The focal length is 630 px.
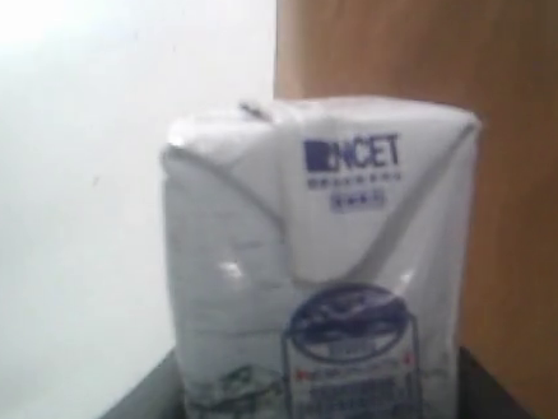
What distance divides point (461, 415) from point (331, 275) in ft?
0.10

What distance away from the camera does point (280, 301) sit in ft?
0.26

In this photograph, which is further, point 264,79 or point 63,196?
point 264,79

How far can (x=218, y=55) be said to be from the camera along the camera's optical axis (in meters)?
0.56

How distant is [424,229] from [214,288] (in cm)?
2.8

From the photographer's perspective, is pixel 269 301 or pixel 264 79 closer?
pixel 269 301

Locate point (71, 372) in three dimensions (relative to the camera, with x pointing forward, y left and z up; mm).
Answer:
(395, 125, -100)

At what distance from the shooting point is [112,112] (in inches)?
20.27

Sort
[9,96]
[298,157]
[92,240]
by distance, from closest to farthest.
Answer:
1. [298,157]
2. [92,240]
3. [9,96]

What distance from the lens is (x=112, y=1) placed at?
1.928 feet

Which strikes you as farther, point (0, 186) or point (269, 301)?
point (0, 186)

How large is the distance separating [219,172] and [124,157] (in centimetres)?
43.1

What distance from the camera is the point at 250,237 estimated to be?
7.8cm

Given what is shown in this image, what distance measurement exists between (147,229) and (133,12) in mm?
232

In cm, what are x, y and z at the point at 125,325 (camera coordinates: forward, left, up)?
(41.5, 9.9, -7.5)

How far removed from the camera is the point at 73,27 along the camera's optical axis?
56.5 cm

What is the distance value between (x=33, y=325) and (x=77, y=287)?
1.37 inches

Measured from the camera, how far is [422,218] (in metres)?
0.08

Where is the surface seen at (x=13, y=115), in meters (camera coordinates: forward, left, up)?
(0.504, 0.203, 0.072)

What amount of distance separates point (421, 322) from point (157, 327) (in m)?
0.35

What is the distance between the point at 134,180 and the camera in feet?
1.58

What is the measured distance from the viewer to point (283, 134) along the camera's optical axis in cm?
7.6

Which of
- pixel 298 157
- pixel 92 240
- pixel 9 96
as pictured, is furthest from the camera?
pixel 9 96
